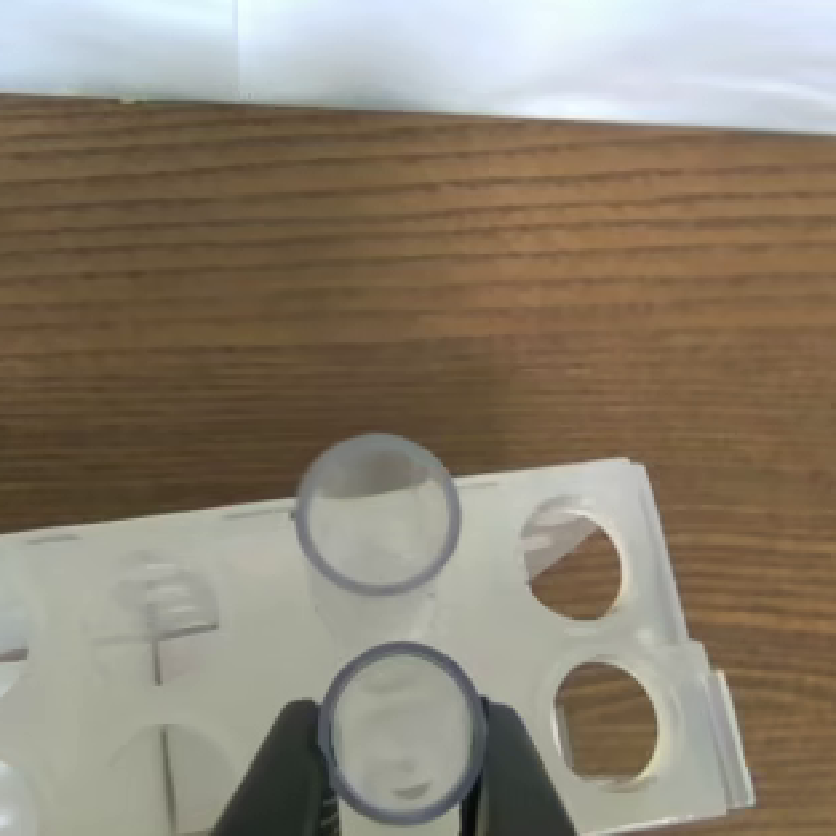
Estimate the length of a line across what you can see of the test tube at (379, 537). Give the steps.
Physical size ≈ 2.3 cm
Edge pixels: (306, 552), (461, 521)
Apparent size = √((461 − 306)² + (552 − 521)²) = 158 px
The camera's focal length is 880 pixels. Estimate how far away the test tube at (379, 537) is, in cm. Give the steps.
Depth = focal length × physical size ÷ apparent size = 880 × 2.3 ÷ 158 = 12.8 cm
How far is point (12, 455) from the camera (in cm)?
21.8
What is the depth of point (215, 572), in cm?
12.5
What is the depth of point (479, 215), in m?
0.259
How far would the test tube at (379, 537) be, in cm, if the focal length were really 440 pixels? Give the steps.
Depth = focal length × physical size ÷ apparent size = 440 × 2.3 ÷ 158 = 6.4 cm
